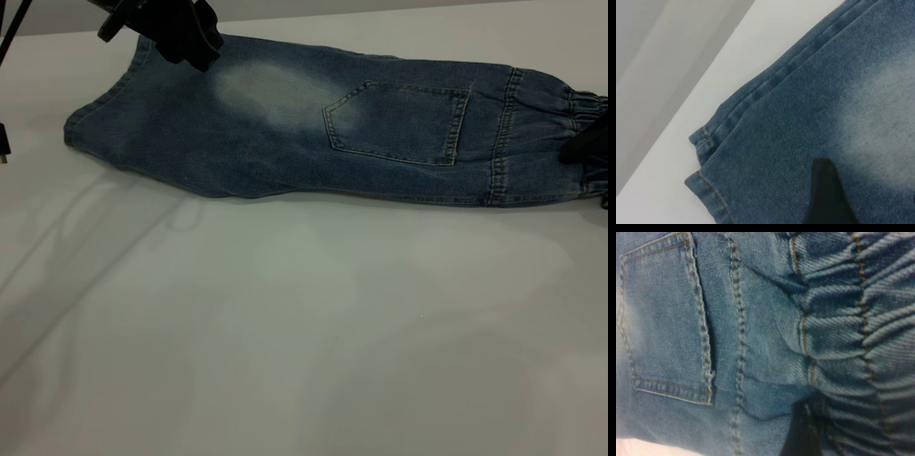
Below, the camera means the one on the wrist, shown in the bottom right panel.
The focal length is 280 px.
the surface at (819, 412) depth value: 11cm.
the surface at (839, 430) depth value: 11cm.
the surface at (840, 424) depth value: 11cm.
